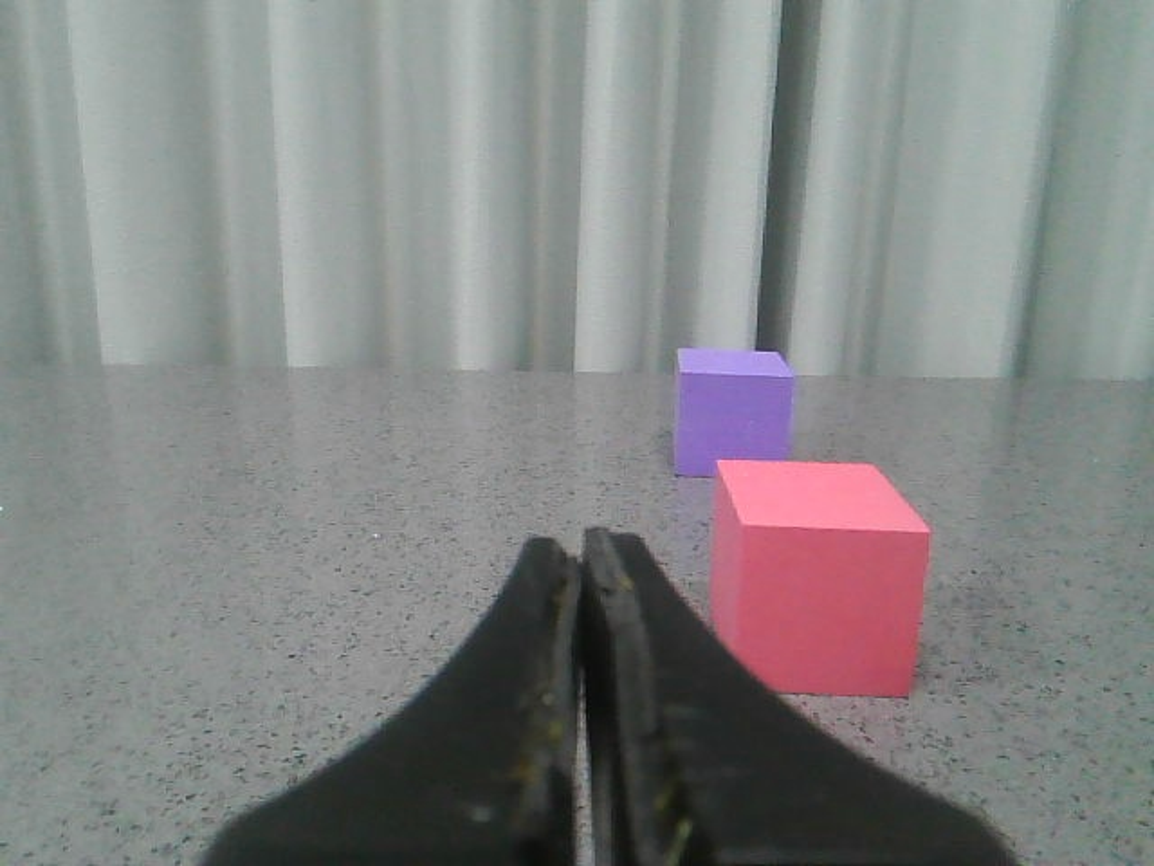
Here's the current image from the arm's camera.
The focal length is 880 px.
**Question:** Is `depth(the purple cube at (x=734, y=396)) - depth(the red-pink cube at (x=819, y=545))` positive or negative?
**Answer:** positive

**Question:** Sweeping upward from the bottom border of the picture, would the red-pink cube at (x=819, y=545) be reached after the purple cube at (x=734, y=396)?
**Answer:** no

**Question:** Panning which way, right or left, would be sensible if you want the red-pink cube at (x=819, y=545) centred in the shot?
**Answer:** right

**Question:** Counting pixel columns from the left edge, does the red-pink cube at (x=819, y=545) come after the middle column?
**Answer:** yes

